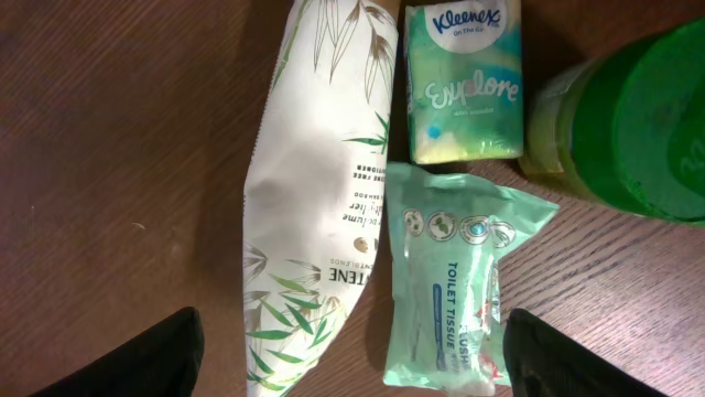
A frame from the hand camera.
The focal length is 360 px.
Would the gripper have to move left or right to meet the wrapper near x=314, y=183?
left
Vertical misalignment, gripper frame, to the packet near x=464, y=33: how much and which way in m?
up by 0.072
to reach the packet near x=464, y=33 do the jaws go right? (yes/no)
yes
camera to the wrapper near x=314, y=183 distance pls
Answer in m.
0.155
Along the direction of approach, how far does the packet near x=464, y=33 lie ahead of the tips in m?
0.105
